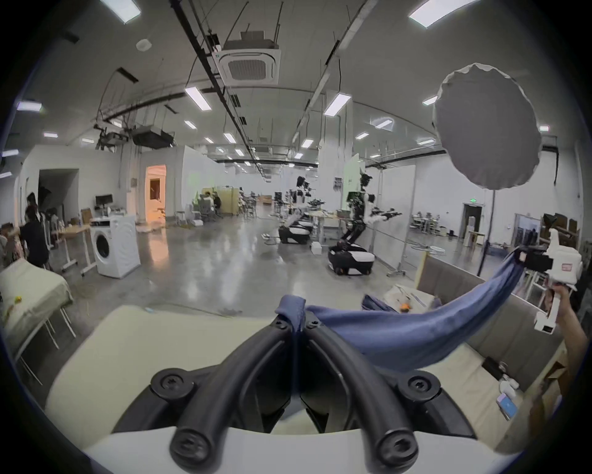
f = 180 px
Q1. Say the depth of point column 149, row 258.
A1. 243.4 cm.

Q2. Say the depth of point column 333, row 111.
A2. 370.9 cm.

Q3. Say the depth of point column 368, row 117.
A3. 570.1 cm.

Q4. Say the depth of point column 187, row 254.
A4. 289.4 cm.

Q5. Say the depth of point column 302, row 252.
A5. 351.0 cm.

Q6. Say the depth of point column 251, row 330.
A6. 75.6 cm.

